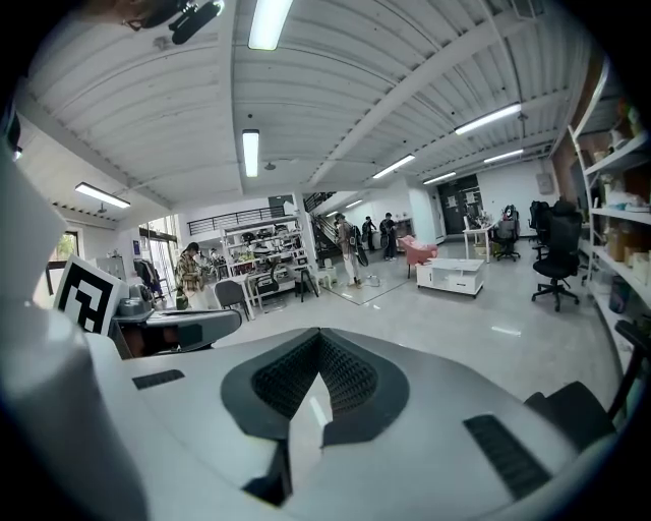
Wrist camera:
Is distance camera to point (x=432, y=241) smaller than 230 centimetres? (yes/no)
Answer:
No
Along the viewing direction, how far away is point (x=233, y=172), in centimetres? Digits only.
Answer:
266.2
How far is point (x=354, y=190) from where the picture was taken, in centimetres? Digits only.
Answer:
493.2
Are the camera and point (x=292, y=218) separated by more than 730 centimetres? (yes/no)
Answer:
No
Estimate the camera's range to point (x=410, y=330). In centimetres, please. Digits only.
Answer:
144.9
